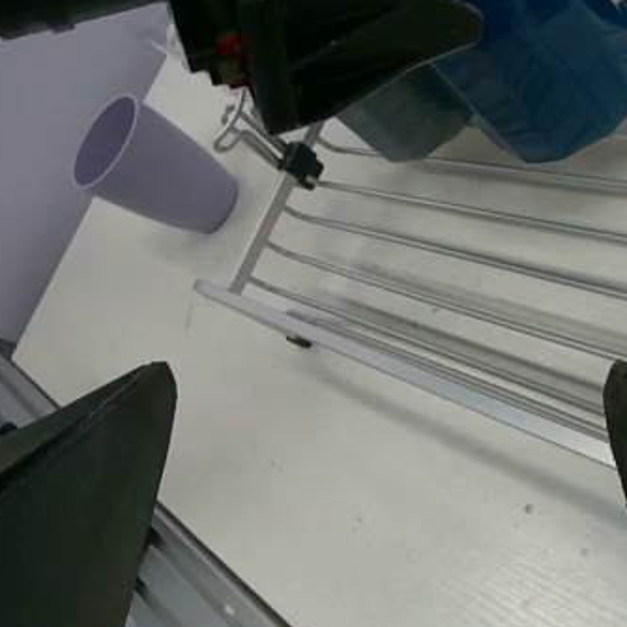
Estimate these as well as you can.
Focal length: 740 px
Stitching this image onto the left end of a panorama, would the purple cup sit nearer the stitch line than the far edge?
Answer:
No
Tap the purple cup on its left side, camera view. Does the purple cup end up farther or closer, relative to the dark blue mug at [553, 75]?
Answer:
Closer
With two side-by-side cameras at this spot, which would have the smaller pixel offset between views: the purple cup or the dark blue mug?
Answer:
The purple cup
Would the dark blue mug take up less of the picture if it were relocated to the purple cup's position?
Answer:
Yes
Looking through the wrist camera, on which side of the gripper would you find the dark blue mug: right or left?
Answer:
Right
